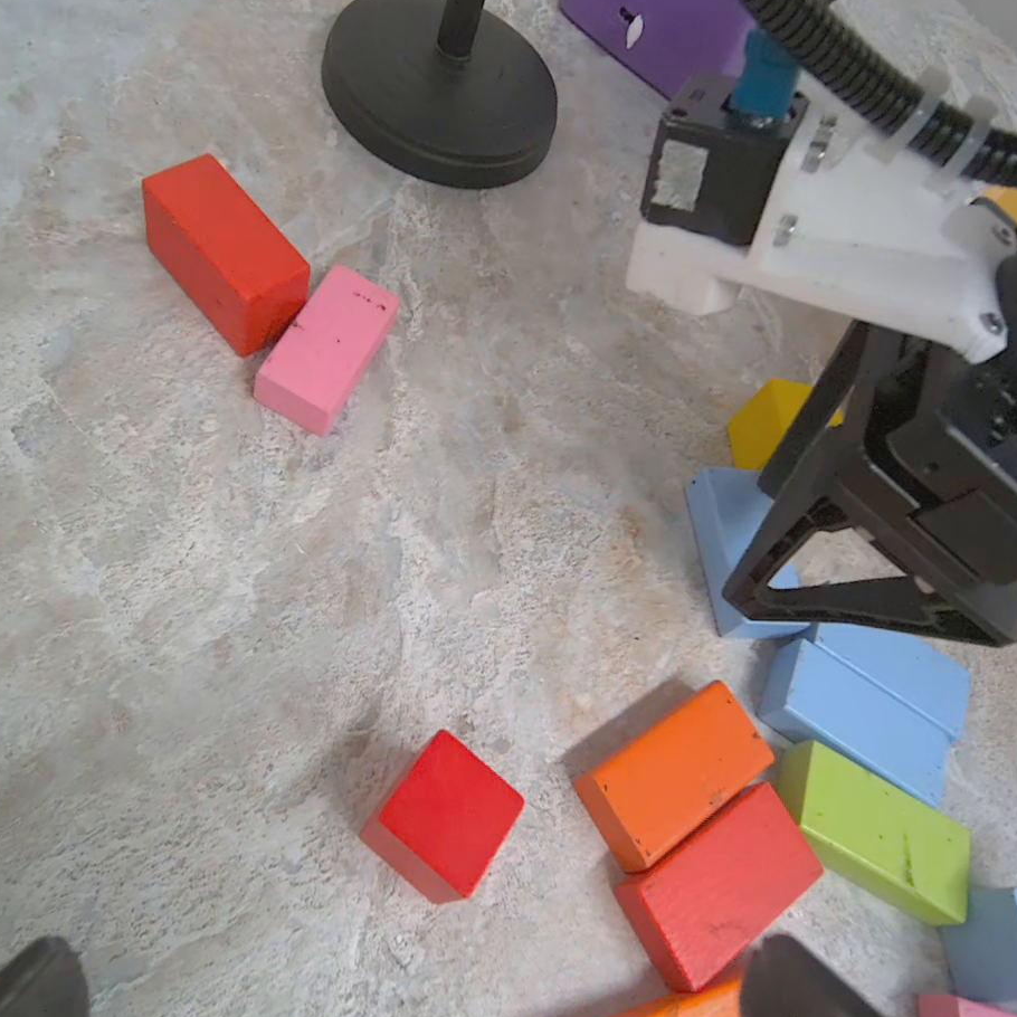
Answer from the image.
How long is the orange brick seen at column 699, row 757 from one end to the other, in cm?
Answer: 5.9 centimetres.
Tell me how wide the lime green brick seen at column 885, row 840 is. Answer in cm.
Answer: 3.2 centimetres.
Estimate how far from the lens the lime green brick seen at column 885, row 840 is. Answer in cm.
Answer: 23.0 centimetres.
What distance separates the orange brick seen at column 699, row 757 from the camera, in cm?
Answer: 22.6 centimetres.
